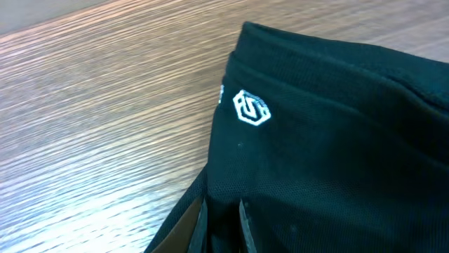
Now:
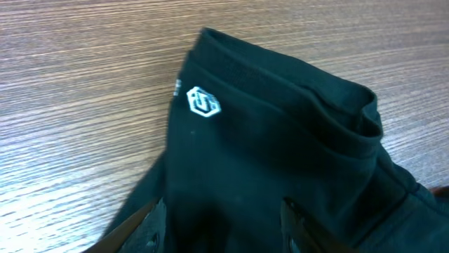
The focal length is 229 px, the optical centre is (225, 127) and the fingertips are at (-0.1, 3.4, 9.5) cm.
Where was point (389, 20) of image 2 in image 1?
out of view
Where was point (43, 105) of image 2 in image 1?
[71, 133]
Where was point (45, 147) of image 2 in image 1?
[71, 174]
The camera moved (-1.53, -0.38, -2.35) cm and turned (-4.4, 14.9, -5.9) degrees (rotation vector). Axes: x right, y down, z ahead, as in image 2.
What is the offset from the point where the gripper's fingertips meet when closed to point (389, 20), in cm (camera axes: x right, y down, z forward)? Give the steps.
Same point in image 1: out of view, so can't triangulate
Depth ≈ 19.4 cm
Right of the camera ≈ 14.1 cm
Down from the camera ≈ -9.1 cm
Offset = (right, down, depth) − fingertips = (14.1, -9.1, 19.4) − (-0.1, 3.4, 9.5) = (14.2, -12.5, 9.9) cm
Between the fingers? no
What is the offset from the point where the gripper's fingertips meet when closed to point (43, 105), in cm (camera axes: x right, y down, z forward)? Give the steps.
Same point in image 1: (71, 133)
Lens distortion: small
Corrected for the turn = (71, 133) rotated by (4.4, -14.9, 5.9) degrees = (-36, 91)
Parallax in x = -36 − 43 = -79 px
Pixels from centre = -36 − 225 = -261 px
Depth = (focal length × move right − pixels from centre × move ahead) ÷ parallax = (229 × (-1.53) − (-261) × (-2.35)) ÷ (-79) = (-350.37 − 613.35) ÷ (-79) = -963.72 ÷ (-79) = 12.2 cm
Right of the camera = (x − centre x) × depth ÷ focal length = (43 − 225) × 12.2 ÷ 229 = -9.7 cm
Down from the camera = (y − centre y) × depth ÷ focal length = (105 − 127) × 12.2 ÷ 229 = -1.2 cm
Offset = (right, down, depth) − fingertips = (-9.7, -1.2, 12.2) − (-0.1, 3.4, 9.5) = (-9.6, -4.6, 2.7) cm
Between the fingers? no
